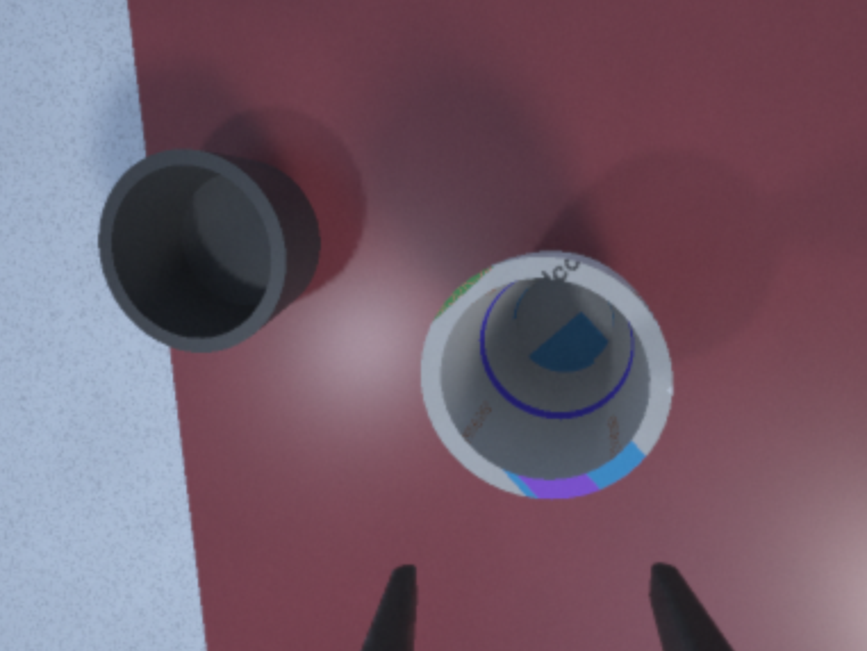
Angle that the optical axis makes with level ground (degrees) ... 71
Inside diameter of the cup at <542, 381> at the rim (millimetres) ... 45
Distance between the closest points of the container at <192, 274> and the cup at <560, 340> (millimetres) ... 48
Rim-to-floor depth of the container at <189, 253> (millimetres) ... 30
